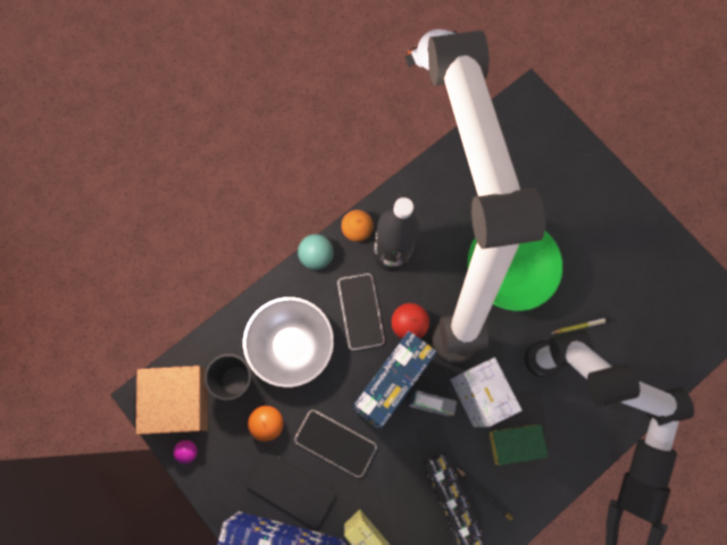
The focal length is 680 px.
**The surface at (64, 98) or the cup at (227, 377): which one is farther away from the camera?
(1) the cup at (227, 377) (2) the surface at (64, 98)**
(2) the surface at (64, 98)

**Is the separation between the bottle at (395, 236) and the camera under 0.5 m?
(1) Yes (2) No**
(2) No

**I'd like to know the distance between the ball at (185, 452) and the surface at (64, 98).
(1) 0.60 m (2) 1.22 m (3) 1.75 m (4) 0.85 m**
(3) 1.75 m

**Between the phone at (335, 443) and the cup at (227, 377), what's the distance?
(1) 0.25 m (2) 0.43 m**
(1) 0.25 m

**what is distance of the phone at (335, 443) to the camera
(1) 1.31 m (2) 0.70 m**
(1) 1.31 m

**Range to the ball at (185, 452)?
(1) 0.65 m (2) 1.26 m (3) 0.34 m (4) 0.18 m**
(2) 1.26 m

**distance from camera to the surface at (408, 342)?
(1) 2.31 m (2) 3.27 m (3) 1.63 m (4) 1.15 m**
(4) 1.15 m

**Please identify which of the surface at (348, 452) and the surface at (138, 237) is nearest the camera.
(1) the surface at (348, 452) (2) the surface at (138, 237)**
(1) the surface at (348, 452)

